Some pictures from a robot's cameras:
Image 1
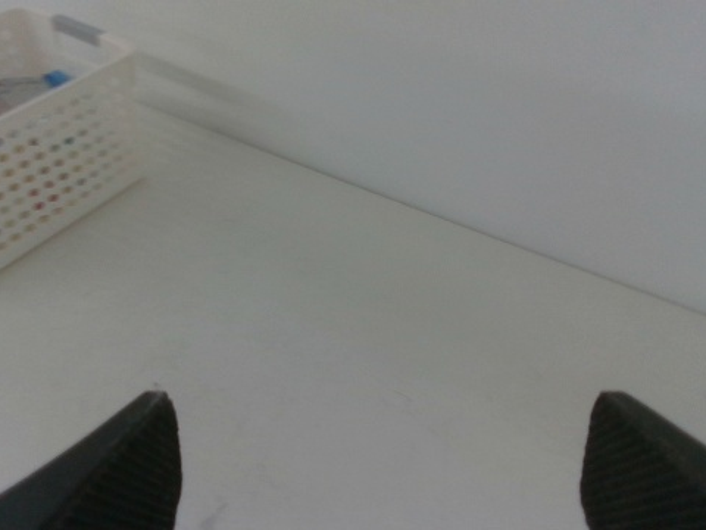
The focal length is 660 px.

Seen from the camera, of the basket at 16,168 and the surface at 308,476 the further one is the basket at 16,168.
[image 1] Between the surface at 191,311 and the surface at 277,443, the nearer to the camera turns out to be the surface at 277,443.
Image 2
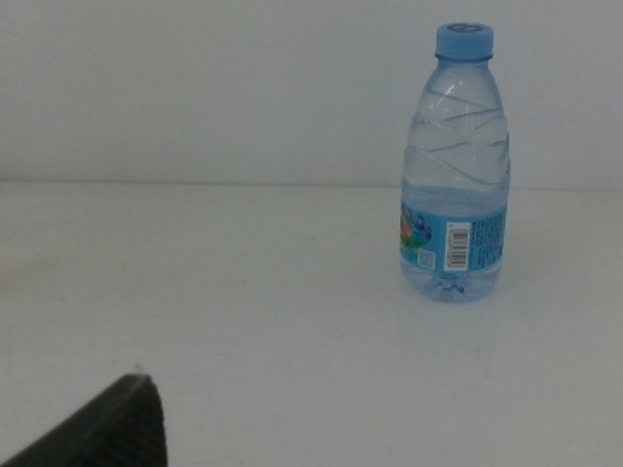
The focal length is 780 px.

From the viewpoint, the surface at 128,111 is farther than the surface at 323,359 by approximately 20 centimetres.
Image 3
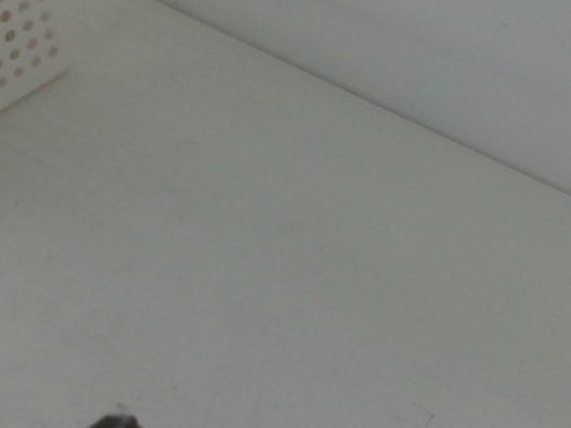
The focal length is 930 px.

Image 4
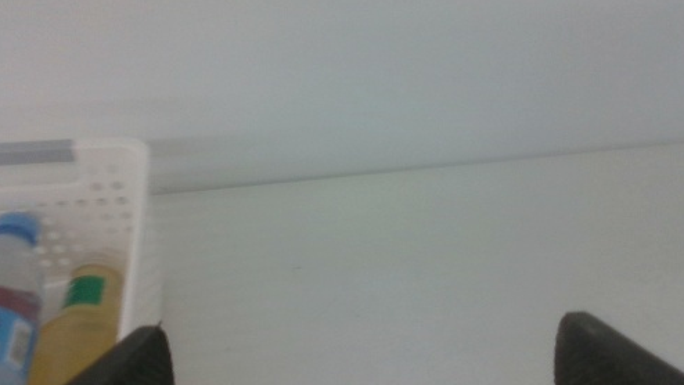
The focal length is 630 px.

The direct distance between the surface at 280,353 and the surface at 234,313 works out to 6 centimetres.
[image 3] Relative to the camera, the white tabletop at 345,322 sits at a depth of 57 centimetres.
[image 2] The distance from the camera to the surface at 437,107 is 44 centimetres.
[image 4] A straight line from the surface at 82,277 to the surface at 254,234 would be 16 centimetres long.
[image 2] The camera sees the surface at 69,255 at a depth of 55 centimetres.
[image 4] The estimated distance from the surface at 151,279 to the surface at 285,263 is 14 centimetres.
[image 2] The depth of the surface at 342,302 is 49 centimetres.
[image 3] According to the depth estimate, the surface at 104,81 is 73 centimetres from the camera.
